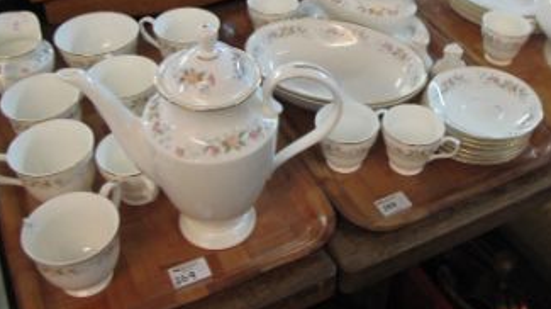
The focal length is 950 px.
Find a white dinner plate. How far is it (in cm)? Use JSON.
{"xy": [341, 58], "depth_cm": 124.5}
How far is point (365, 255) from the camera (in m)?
1.041
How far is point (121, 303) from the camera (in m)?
0.958
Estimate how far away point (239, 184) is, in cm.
95.6
